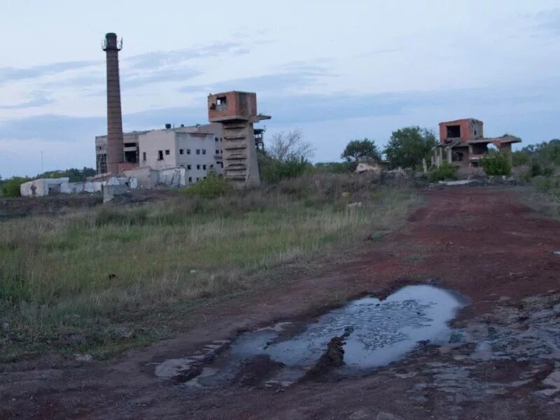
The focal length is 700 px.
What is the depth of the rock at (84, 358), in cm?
889.5
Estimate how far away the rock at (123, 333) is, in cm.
1026.2
